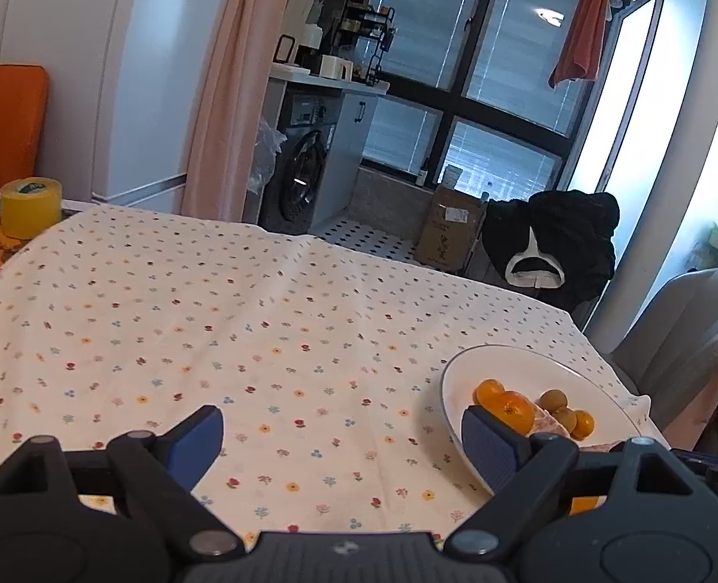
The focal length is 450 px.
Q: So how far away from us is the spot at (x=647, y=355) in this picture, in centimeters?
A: 111.7 cm.
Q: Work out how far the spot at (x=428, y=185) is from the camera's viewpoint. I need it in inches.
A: 111.2 in.
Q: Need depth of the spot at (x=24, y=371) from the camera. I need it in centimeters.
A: It's 23.4 cm away.
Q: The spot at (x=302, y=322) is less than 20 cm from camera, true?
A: No.
